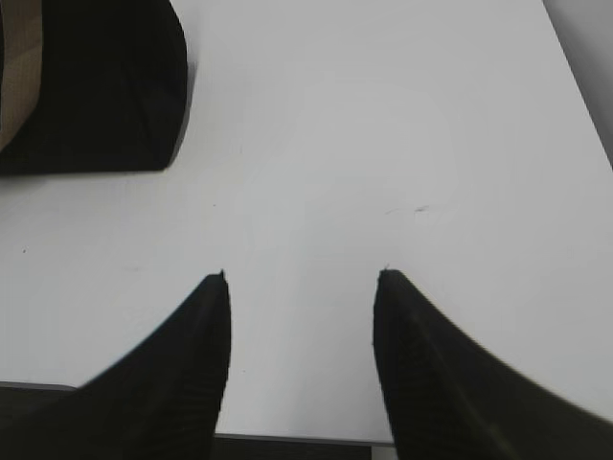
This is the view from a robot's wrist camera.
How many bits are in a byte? Eight bits
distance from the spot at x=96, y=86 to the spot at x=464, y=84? 32.1 cm
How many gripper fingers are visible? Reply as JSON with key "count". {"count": 2}
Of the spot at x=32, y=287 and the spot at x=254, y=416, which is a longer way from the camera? The spot at x=32, y=287
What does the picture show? A mostly bare white surface with a black object at the top left and two dark gripper fingers reaching in from the bottom.
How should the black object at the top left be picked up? Approach it slowly, grip it gently by an edge, and check that the hold is secure before lifting.
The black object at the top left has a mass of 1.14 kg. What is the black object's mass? The black object's mass is 1.14 kg.
